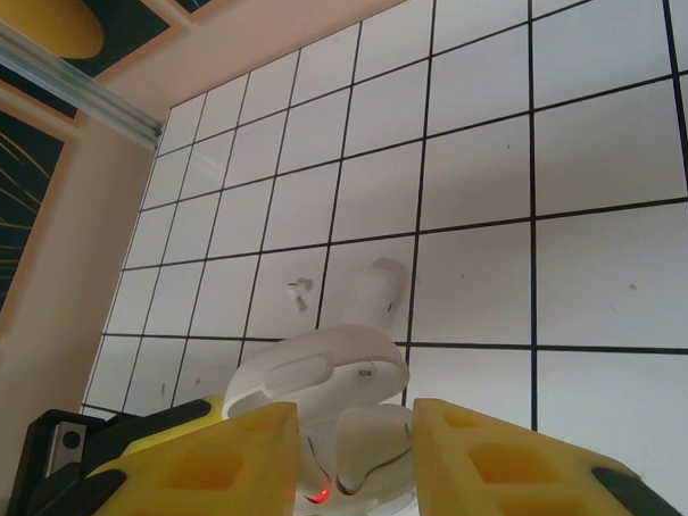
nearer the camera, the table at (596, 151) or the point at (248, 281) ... table at (596, 151)
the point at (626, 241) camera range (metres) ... 0.31
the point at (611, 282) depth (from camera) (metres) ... 0.30
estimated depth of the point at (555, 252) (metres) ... 0.33
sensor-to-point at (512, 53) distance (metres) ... 0.41
